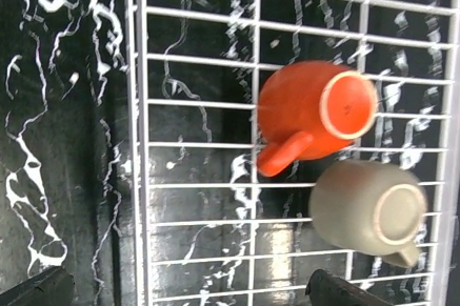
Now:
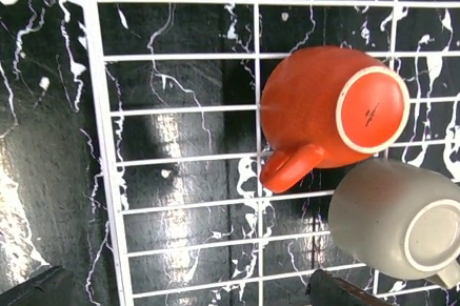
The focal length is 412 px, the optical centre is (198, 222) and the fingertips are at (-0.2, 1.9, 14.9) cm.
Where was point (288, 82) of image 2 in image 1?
[281, 86]
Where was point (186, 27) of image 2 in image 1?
[195, 44]
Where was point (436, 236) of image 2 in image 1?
[399, 214]
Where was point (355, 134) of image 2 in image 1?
[337, 122]
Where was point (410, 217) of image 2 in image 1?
[378, 198]
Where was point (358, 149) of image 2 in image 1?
[339, 135]
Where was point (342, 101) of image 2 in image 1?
[327, 95]
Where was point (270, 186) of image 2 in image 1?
[264, 169]
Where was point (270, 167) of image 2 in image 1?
[265, 154]
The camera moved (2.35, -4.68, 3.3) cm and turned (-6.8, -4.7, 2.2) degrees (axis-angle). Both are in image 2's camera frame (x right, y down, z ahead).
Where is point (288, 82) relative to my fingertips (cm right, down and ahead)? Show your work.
In image 1: (281, 86)
Lens distortion: small
Corrected for the turn = (281, 86) rotated by (6.8, 4.7, -2.2) degrees = (315, 22)
Shift in y = 22 - 82 = -60 px
Pixels from centre = 22 - 222 = -200 px
Depth = (focal length * move down - pixels from centre * move ahead) / shift = (412 * (-4.68) - (-200) * 3.3) / (-60) = (-1928.16 - (-660)) / (-60) = -1268.16 / (-60) = 21.1 cm
Right of the camera = (x - centre x) * depth / focal length = (288 - 198) * 21.1 / 412 = 4.6 cm
Down from the camera = (y - centre y) * depth / focal length = (82 - 222) * 21.1 / 412 = -7.2 cm
From the fingertips = (right, down, depth) - fingertips = (4.6, -7.2, 21.1) - (-0.2, 1.9, 14.9) = (4.8, -9.1, 6.2) cm
Between the fingers? no
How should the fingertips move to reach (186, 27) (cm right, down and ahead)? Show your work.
In image 1: (195, 44)
Lens distortion: small
Corrected for the turn = (195, 44) rotated by (6.8, 4.7, -2.2) degrees = (221, -18)
Shift in y = -18 - 27 = -45 px
Pixels from centre = -18 - 222 = -240 px
Depth = (focal length * move down - pixels from centre * move ahead) / shift = (412 * (-4.68) - (-240) * 3.3) / (-45) = (-1928.16 - (-792)) / (-45) = -1136.16 / (-45) = 25.2 cm
Right of the camera = (x - centre x) * depth / focal length = (186 - 198) * 25.2 / 412 = -0.7 cm
Down from the camera = (y - centre y) * depth / focal length = (27 - 222) * 25.2 / 412 = -11.9 cm
From the fingertips = (right, down, depth) - fingertips = (-0.7, -11.9, 25.2) - (-0.2, 1.9, 14.9) = (-0.5, -13.8, 10.3) cm
Between the fingers? no
